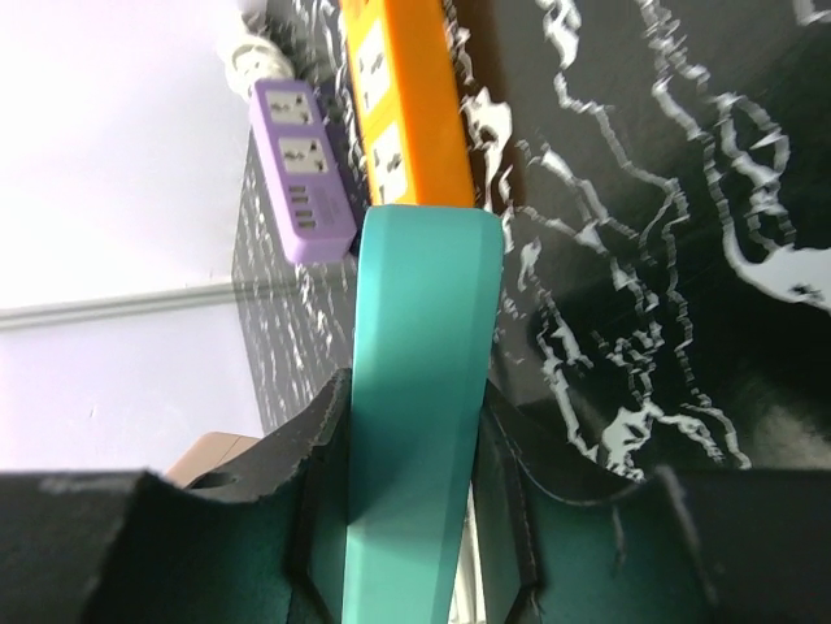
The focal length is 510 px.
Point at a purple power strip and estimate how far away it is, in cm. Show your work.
Position in the image: (309, 204)
Endpoints: (265, 179), (334, 161)
Size in the image = sqrt((334 - 265)**2 + (179 - 161)**2) = 71 px
Actual size ~ 5.5 cm
Distance = focal length * actual size / size in the image = 510 * 5.5 / 71 = 39.5 cm
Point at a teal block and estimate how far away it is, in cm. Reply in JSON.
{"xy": [431, 260], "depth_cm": 10.5}
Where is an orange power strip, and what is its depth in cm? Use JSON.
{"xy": [396, 42], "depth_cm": 22.9}
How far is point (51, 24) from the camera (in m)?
0.472
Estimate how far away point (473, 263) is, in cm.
10.6
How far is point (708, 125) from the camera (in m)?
0.138
